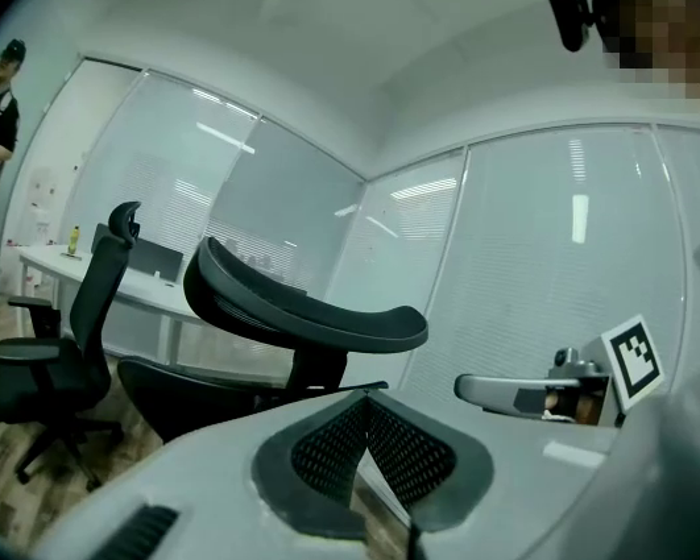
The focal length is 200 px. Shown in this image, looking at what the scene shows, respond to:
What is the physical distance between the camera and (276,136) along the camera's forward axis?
1.629 metres

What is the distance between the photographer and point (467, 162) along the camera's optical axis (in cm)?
118.2

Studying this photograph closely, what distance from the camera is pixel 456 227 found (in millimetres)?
1121

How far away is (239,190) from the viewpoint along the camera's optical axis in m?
1.561

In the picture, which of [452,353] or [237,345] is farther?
[237,345]

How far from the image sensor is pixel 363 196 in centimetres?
216.6

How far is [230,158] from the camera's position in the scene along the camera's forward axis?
1.468 m

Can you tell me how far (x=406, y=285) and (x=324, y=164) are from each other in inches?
60.19

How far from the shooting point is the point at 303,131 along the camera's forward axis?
174.6 cm

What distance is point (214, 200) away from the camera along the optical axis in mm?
1467

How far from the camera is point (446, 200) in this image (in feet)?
4.089

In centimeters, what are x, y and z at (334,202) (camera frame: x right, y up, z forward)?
(-17.1, 82.1, 204.1)

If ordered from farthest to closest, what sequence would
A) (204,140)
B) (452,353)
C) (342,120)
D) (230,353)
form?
(342,120) → (230,353) → (204,140) → (452,353)

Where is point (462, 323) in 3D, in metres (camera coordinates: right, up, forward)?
(0.577, -0.220, 0.917)

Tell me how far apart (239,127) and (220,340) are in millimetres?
1951

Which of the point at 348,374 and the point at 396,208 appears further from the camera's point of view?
the point at 396,208

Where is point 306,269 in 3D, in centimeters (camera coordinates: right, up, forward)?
(-43.5, 10.8, 197.8)

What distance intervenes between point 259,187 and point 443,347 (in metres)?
1.897

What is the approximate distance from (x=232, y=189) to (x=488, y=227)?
1.926 meters

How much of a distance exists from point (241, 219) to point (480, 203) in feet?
5.952

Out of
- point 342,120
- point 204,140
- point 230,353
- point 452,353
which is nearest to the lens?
point 452,353

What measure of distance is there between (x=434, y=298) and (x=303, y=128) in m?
2.004
